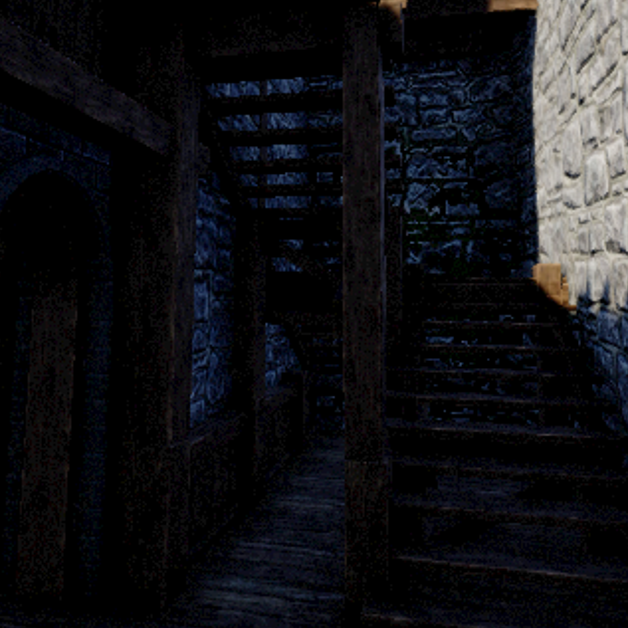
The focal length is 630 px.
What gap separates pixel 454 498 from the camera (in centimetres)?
466

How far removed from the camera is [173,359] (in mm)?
4419

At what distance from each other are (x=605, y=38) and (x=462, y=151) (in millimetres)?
4863

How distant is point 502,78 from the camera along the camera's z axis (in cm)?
934

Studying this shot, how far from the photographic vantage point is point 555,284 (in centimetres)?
680

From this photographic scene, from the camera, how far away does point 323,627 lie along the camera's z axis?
4298 mm

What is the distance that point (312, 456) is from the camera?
8.52 meters

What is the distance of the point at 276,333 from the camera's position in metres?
8.35

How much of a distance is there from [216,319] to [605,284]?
340cm

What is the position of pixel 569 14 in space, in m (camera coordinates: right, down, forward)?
(2.53, -2.99, 5.96)

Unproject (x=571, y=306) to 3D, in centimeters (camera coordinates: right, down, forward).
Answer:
(254, -15, 646)

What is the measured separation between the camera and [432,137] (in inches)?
381

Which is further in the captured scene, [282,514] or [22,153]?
[282,514]

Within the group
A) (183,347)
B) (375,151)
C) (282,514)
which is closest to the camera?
(375,151)

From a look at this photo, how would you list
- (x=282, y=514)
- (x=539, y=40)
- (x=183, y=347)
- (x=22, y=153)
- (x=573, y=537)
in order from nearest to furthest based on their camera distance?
1. (x=22, y=153)
2. (x=183, y=347)
3. (x=573, y=537)
4. (x=282, y=514)
5. (x=539, y=40)

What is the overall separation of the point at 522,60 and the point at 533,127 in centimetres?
122

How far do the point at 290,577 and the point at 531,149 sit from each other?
260 inches

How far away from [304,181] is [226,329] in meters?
4.23

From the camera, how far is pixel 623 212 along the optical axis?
4621 millimetres

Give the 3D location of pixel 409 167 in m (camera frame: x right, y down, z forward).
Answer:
(1.49, -2.38, 9.78)

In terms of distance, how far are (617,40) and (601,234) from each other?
1563mm

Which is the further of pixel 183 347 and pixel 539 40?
pixel 539 40

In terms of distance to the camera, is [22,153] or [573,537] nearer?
[22,153]
